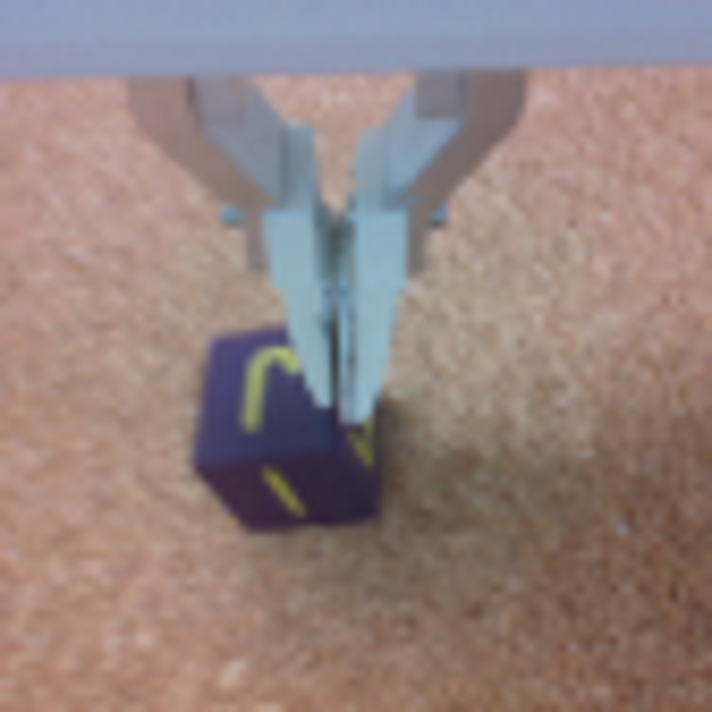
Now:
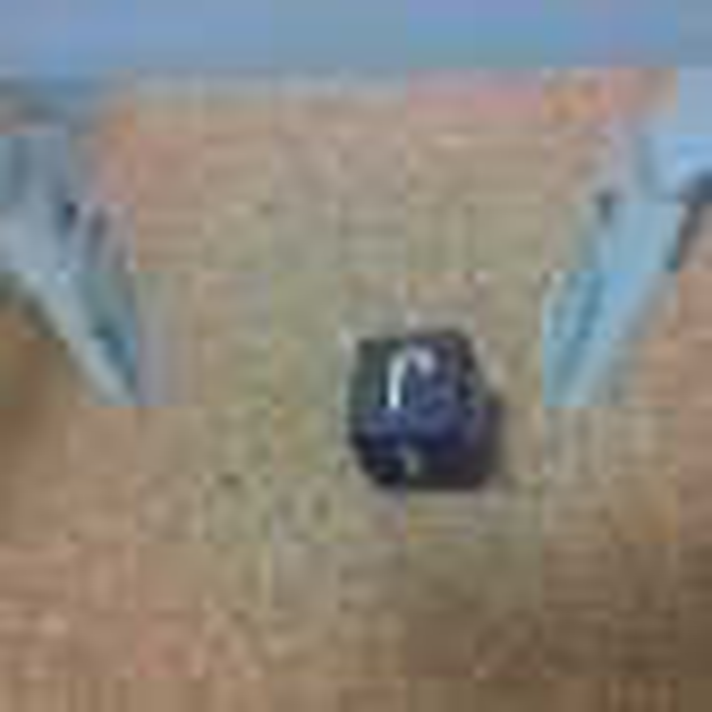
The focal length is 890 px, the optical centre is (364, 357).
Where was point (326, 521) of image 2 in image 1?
[185, 581]
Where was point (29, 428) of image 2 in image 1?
out of view
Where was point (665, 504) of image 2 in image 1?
[611, 526]
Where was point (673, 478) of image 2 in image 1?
[620, 490]
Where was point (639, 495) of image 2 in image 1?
[579, 515]
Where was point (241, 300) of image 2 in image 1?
[86, 309]
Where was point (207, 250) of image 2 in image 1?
[46, 252]
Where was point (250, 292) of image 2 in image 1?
[96, 298]
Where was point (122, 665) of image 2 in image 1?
out of view
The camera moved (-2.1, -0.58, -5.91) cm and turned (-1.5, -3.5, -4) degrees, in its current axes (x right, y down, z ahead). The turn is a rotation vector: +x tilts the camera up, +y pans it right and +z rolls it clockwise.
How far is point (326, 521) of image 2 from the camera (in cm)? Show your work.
Match in image 1: (185, 581)
Lens distortion: small
Without the rotation = (185, 581) rotated by (1.5, 3.5, 4) degrees = (228, 543)
Disparity in x = 228 - 326 = -98 px
Pixels from centre = 228 - 364 = -136 px
Depth = (focal length × move right - pixels from centre × move ahead) / disparity = (890 × (-2.1) - (-136) × (-5.91)) / (-98) = (-1869 - 803.76) / (-98) = -2672.76 / (-98) = 27.3 cm
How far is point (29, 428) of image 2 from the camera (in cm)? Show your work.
Match in image 1: out of view, so can't triangulate
Estimated depth ≈ 33.5 cm
